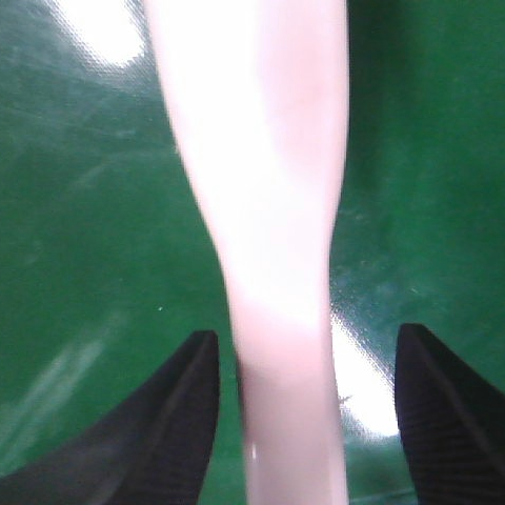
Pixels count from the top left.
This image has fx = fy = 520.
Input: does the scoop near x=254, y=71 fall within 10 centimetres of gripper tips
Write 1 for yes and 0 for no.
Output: 1
